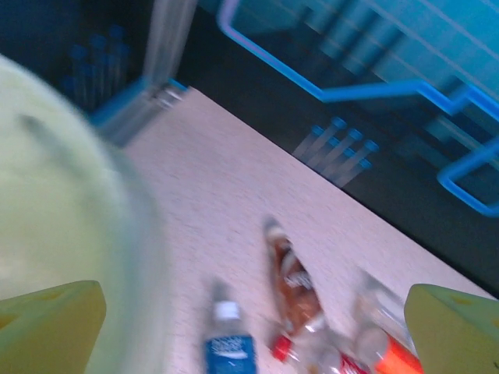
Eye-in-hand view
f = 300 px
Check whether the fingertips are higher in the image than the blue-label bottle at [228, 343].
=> Yes.
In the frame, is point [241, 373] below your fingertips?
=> Yes.
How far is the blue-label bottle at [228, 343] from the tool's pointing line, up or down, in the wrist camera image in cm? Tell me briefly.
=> The blue-label bottle at [228, 343] is 24.6 cm down.
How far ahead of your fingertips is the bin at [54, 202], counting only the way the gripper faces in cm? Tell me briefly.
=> The bin at [54, 202] is 10.8 cm ahead.
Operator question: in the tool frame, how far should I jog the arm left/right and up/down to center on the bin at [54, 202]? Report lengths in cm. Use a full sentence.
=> The gripper should go 13.6 cm to the left and 3.0 cm down.
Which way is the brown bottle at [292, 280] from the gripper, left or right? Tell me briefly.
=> Right, as far as I can tell.
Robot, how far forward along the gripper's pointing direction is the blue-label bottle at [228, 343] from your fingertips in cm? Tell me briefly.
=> 15.9 cm more.
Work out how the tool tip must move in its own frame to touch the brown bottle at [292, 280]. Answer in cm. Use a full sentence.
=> Go 5.5 cm to the right, 24.2 cm down and 25.6 cm forward.
